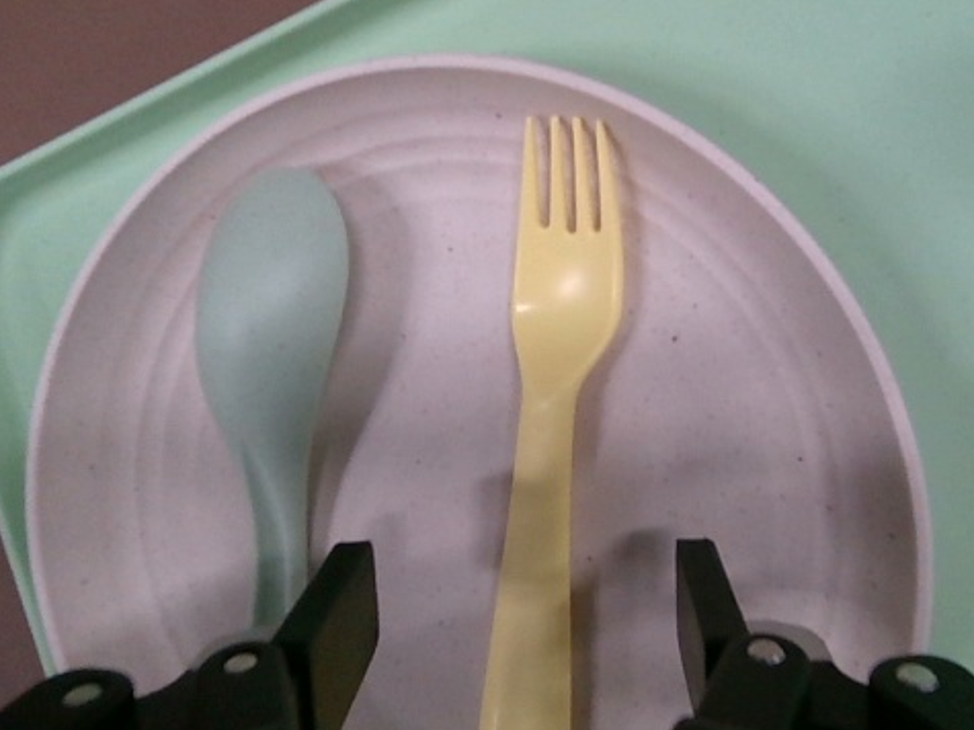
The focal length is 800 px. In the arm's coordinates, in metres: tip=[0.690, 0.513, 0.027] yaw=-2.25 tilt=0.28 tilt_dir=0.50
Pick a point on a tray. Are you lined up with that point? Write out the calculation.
Tray: pixel (938, 5)
Going straight down, the gripper lands at: (532, 564)
Offset right in the picture ≈ 0.084 m
Offset up in the picture ≈ 0.115 m
Picture right, in the arm's axes = (cos(yaw), sin(yaw)) = (cos(-2.25), sin(-2.25)) = (-0.628, -0.778)
Picture up, in the arm's axes = (-sin(yaw), cos(yaw)) = (0.778, -0.628)
Move = offset right × picture right + offset up × picture up = 0.084 × (-0.628, -0.778) + 0.115 × (0.778, -0.628) = (0.037, -0.138) m
New position = tip + move = (0.690, 0.513) + (0.037, -0.138) = (0.727, 0.375) m
Length of the move = √(0.037² + (-0.138)²) = 0.143 m
Lined up (within 0.02 m)? 0.143 ≥ 0.02, so no
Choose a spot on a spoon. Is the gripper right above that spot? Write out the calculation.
Spoon: pixel (273, 281)
Going straight down, the gripper lands at: (532, 564)
Offset right in the picture ≈ -0.053 m
Offset up in the picture ≈ 0.060 m
Picture right, in the arm's axes = (cos(yaw), sin(yaw)) = (cos(-2.25), sin(-2.25)) = (-0.628, -0.778)
Picture up, in the arm's axes = (-sin(yaw), cos(yaw)) = (0.778, -0.628)
Move = offset right × picture right + offset up × picture up = -0.053 × (-0.628, -0.778) + 0.060 × (0.778, -0.628) = (0.080, 0.004) m
New position = tip + move = (0.690, 0.513) + (0.080, 0.004) = (0.770, 0.517) m
Length of the move = √(0.080² + 0.004²) = 0.080 m
Lined up (within 0.02 m)? 0.080 ≥ 0.02, so no
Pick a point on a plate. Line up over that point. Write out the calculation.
Plate: pixel (743, 423)
Going straight down, the gripper lands at: (532, 564)
Offset right in the picture ≈ 0.044 m
Offset up in the picture ≈ 0.029 m
Picture right, in the arm's axes = (cos(yaw), sin(yaw)) = (cos(-2.25), sin(-2.25)) = (-0.628, -0.778)
Picture up, in the arm's axes = (-sin(yaw), cos(yaw)) = (0.778, -0.628)
Move = offset right × picture right + offset up × picture up = 0.044 × (-0.628, -0.778) + 0.029 × (0.778, -0.628) = (-0.005, -0.052) m
New position = tip + move = (0.690, 0.513) + (-0.005, -0.052) = (0.685, 0.461) m
Length of the move = √((-0.005)² + (-0.052)²) = 0.052 m
Lined up already (within 0.02 m)? 0.052 ≥ 0.02, so no
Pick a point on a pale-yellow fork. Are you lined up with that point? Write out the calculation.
Pale-yellow fork: pixel (569, 249)
Going straight down, the gripper lands at: (532, 564)
Offset right in the picture ≈ 0.009 m
Offset up in the picture ≈ 0.067 m
Picture right, in the arm's axes = (cos(yaw), sin(yaw)) = (cos(-2.25), sin(-2.25)) = (-0.628, -0.778)
Picture up, in the arm's axes = (-sin(yaw), cos(yaw)) = (0.778, -0.628)
Move = offset right × picture right + offset up × picture up = 0.009 × (-0.628, -0.778) + 0.067 × (0.778, -0.628) = (0.046, -0.049) m
New position = tip + move = (0.690, 0.513) + (0.046, -0.049) = (0.736, 0.464) m
Length of the move = √(0.046² + (-0.049)²) = 0.067 m
Lined up (within 0.02 m)? 0.067 ≥ 0.02, so no
